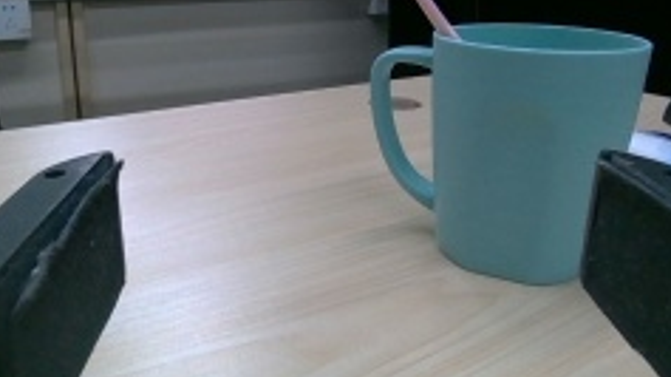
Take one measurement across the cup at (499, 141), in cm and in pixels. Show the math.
Real size ≈ 12.2 cm
Edges: (481, 271), (516, 24)
Apparent size = √((516 - 481)² + (271 - 24)²) = 249 px
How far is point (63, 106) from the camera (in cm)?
144.4
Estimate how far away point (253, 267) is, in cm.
27.6
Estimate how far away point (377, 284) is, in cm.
26.3
